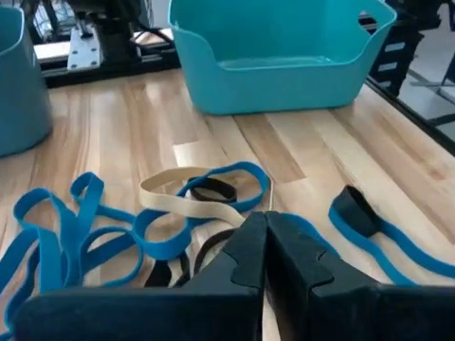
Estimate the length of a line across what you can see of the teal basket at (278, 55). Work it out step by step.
Actual span ≈ 24.0 cm
Opposite edges: (179, 57), (375, 57)
Apparent span = 375 − 179 = 196 px
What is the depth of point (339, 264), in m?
0.067
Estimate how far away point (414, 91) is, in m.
2.129
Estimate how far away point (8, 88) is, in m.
0.317
